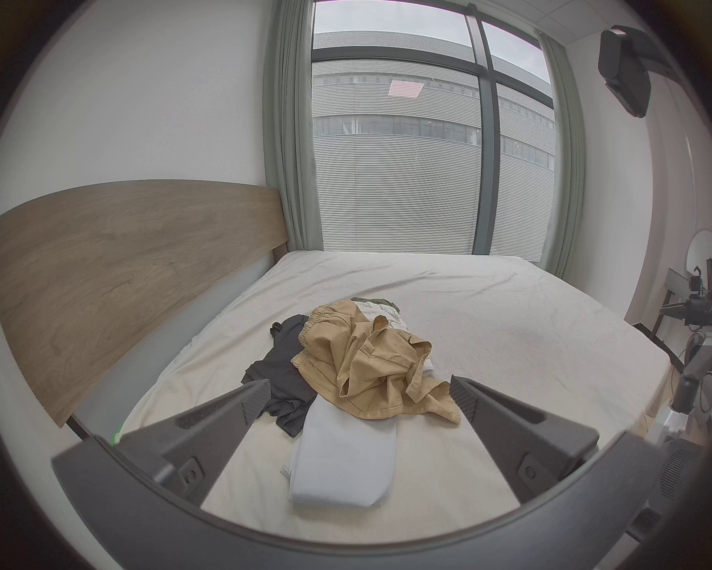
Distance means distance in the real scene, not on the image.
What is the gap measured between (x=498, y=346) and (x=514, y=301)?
36.5cm

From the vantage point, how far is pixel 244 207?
843mm

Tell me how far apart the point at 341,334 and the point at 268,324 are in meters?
0.328

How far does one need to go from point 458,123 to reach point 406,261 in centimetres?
126.7

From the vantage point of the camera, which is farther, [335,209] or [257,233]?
[335,209]

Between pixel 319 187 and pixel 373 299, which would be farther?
pixel 319 187

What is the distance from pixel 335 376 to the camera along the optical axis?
1.137 ft

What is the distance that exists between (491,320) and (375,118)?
155.9 cm

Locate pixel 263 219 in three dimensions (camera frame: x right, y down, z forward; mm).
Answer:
(-546, -384, 1032)

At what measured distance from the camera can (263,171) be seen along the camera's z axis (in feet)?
3.764

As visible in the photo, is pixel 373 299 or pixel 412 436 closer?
pixel 412 436

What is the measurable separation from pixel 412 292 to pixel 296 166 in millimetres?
1111

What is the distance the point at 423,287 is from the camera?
82.8cm

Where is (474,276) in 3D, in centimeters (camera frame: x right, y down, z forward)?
(64.2, -4.6, 94.5)

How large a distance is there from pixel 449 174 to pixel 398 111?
2.109 feet

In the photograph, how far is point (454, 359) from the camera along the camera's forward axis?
0.441 m

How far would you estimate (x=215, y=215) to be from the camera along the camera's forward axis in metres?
0.633

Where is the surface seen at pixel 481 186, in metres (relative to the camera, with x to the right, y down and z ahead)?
(1.055, -0.826, 1.328)

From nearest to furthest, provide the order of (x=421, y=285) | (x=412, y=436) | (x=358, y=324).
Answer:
(x=412, y=436) → (x=358, y=324) → (x=421, y=285)

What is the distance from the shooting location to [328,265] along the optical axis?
110.9cm

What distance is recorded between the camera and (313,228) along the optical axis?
53.32 inches

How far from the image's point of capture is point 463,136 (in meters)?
1.190

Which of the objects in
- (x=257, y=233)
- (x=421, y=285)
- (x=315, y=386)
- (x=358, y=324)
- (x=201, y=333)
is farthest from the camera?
(x=257, y=233)
